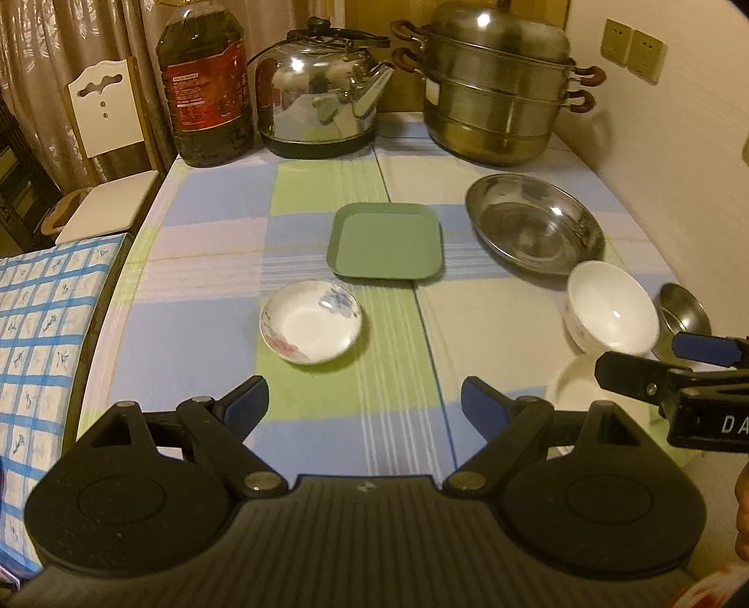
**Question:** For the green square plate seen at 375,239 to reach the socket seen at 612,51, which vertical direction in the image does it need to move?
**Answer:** Up

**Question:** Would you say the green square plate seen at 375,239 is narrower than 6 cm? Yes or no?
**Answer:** No

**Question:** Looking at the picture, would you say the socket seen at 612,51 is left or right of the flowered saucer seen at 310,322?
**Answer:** Right

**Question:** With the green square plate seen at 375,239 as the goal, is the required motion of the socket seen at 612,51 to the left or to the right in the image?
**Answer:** Left

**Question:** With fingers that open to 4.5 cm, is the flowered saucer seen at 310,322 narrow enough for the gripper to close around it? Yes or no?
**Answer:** No

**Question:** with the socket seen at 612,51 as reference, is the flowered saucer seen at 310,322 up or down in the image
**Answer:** Down

